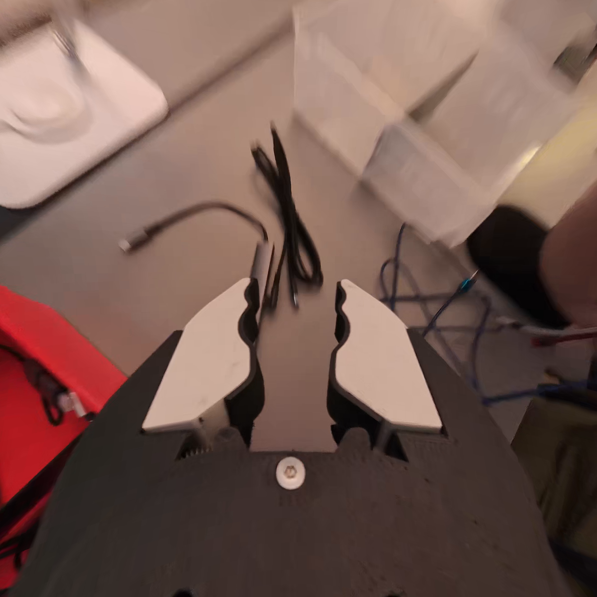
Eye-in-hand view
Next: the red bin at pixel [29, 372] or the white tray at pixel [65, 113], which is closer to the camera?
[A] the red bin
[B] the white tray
[A]
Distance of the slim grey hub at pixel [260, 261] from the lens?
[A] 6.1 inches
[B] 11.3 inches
[B]
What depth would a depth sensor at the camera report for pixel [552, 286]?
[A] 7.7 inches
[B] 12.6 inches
[B]
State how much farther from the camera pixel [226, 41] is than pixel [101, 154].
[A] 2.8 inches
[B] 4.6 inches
[A]
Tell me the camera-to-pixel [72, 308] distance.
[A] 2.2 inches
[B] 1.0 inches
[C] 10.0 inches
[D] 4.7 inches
[C]
